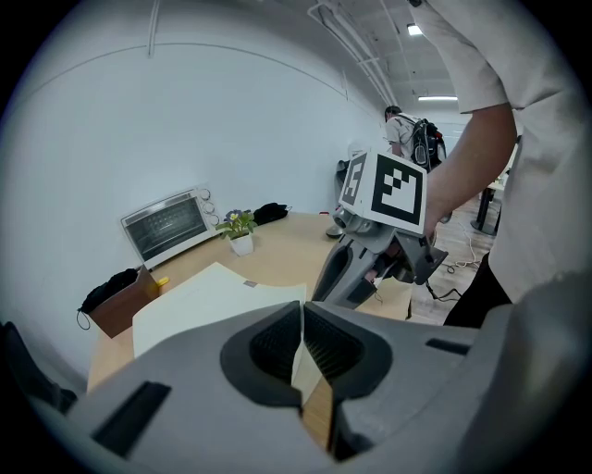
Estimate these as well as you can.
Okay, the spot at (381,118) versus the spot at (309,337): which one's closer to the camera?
The spot at (309,337)
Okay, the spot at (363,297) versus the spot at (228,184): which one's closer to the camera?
The spot at (363,297)
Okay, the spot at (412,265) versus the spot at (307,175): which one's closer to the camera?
The spot at (412,265)
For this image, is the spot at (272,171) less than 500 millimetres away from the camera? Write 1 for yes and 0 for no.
0
